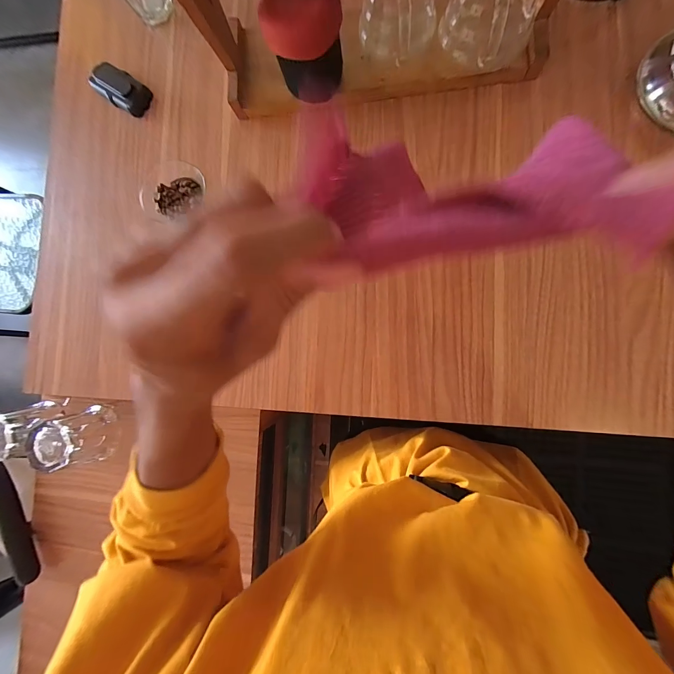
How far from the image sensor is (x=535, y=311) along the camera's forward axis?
1.391 ft

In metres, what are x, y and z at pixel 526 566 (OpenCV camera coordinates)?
(0.151, 0.183, 0.253)

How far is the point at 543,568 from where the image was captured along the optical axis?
0.25 meters

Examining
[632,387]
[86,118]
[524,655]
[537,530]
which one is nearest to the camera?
[524,655]

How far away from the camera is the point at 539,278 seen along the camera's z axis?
428mm

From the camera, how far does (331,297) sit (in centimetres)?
46.5

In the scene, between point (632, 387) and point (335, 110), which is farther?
point (335, 110)

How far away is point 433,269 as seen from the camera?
1.470 ft

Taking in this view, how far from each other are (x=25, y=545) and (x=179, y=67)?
84.5cm

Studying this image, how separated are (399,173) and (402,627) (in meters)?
0.42

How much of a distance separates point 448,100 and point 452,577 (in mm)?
566

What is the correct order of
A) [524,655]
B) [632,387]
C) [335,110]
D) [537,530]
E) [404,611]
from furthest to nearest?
1. [335,110]
2. [632,387]
3. [537,530]
4. [404,611]
5. [524,655]

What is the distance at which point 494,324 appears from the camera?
431 millimetres

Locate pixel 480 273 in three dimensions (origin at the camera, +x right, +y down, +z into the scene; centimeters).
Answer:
(19.8, -8.7, 43.8)

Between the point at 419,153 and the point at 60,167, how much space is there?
23.12 inches

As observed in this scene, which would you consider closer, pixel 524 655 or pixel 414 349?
pixel 524 655

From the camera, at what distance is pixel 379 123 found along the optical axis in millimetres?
470

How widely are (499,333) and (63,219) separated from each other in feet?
2.30

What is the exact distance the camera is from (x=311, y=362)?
46.5 cm

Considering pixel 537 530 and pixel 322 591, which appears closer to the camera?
pixel 322 591

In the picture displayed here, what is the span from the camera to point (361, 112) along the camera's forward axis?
0.47m

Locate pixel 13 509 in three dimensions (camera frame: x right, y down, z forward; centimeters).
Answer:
(-55.7, 29.7, 54.9)

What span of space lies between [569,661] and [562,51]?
25.90 inches
